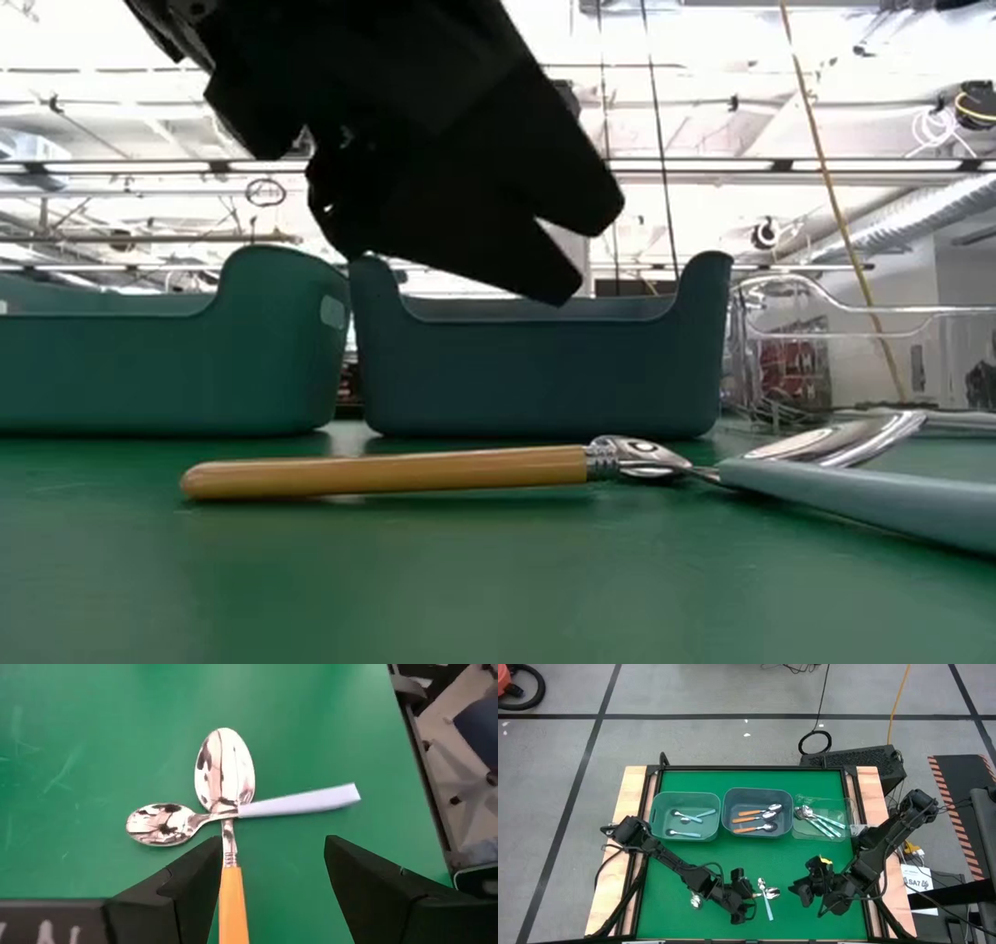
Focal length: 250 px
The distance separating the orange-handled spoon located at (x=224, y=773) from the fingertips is 76mm.
